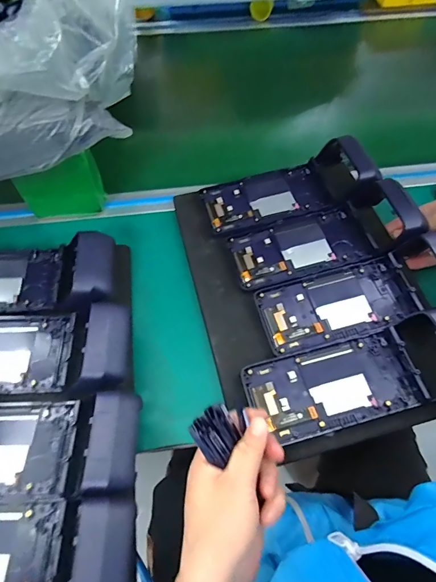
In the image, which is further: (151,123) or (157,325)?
(151,123)

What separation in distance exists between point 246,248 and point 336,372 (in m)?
0.177

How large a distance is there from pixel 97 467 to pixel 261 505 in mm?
129

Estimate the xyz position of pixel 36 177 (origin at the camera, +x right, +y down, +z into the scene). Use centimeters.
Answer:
(-21.0, -13.2, 42.6)

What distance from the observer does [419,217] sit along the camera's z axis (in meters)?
0.404

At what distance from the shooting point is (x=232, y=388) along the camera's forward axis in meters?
0.369

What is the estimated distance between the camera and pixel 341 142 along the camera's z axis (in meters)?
0.468

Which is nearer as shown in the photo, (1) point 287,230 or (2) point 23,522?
(2) point 23,522

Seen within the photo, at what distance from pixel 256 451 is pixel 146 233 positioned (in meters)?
0.311

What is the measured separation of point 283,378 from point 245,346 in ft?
0.170

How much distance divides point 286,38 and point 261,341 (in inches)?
31.81

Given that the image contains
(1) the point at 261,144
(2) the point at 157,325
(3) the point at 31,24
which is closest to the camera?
(3) the point at 31,24

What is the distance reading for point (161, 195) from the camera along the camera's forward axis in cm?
50.7

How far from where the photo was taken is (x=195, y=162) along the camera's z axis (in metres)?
1.099

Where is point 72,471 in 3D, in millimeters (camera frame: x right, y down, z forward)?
(-124, 153, 312)

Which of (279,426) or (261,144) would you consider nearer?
(279,426)

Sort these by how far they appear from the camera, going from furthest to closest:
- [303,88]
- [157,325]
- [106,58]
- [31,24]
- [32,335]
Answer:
[303,88] → [157,325] → [32,335] → [106,58] → [31,24]

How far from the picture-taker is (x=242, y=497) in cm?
25.3

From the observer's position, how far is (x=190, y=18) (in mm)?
769

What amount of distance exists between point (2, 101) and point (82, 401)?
0.903 ft

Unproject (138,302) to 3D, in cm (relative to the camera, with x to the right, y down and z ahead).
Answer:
(-9.6, 1.4, 44.4)

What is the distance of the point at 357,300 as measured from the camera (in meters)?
0.409

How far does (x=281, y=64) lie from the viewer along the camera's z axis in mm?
908
